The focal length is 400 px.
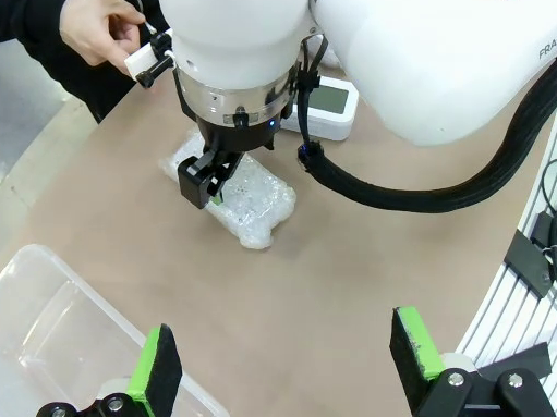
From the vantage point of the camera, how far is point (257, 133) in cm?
31.5

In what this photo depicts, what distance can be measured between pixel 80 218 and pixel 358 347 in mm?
412

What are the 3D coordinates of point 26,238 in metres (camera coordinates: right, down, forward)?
(-0.376, 0.045, 0.506)

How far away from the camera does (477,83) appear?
0.528 ft

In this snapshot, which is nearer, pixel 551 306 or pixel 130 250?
pixel 130 250

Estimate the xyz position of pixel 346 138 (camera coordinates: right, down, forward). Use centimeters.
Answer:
(9.3, -9.6, 53.1)

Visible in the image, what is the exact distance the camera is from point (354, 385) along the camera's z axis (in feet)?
1.400

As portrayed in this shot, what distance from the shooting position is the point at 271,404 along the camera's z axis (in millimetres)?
424

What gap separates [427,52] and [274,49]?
0.307 feet

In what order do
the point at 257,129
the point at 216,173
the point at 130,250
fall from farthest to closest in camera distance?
the point at 130,250, the point at 216,173, the point at 257,129

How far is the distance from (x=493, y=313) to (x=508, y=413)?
1.963 feet

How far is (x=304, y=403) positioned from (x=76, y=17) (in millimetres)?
543

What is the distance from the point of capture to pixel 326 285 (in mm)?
468

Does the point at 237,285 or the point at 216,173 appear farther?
the point at 237,285

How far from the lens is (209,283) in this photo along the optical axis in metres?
0.475

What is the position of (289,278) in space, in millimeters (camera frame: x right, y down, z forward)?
(13, 84, 473)

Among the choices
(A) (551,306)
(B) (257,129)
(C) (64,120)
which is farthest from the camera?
(C) (64,120)

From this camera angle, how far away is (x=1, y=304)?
0.388 m

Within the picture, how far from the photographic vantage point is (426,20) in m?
0.158

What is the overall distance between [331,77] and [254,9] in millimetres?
351

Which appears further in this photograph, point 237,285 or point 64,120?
point 64,120

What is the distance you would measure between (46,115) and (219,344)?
1745mm

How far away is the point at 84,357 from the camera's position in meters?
0.450
